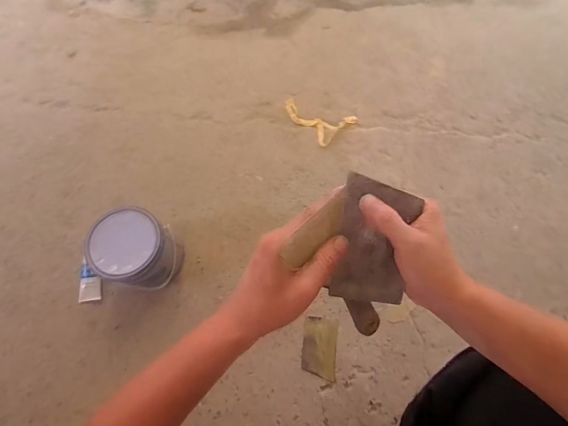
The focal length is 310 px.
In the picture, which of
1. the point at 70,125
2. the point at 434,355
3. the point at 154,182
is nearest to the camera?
the point at 434,355

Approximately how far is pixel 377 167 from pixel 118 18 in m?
1.031

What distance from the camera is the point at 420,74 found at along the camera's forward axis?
91.1 cm

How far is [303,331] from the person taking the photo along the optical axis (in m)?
0.706

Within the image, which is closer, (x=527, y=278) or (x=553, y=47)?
(x=527, y=278)

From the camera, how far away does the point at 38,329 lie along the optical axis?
2.379ft

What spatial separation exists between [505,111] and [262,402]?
101.9cm

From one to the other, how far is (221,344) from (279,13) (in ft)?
3.666

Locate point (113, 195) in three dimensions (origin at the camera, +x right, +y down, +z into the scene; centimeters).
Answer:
(-46.2, -4.8, 83.3)

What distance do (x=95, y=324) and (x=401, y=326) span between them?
0.714 m

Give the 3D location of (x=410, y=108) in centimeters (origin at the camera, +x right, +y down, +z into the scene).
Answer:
(37.1, -30.7, 90.8)

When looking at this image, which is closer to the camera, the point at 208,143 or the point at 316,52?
the point at 208,143

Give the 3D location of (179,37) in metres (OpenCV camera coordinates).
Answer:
(-0.352, -0.587, 1.032)

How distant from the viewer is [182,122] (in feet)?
2.982

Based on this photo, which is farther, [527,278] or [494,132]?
[494,132]

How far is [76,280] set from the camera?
2.497 ft

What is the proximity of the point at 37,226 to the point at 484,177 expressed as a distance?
1.183 meters

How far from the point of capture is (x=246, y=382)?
0.682 m

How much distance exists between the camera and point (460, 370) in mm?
384

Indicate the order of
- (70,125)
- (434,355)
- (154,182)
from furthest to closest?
(70,125), (154,182), (434,355)

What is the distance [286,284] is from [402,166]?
26.38 inches

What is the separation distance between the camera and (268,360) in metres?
0.687

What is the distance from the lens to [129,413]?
0.287 metres
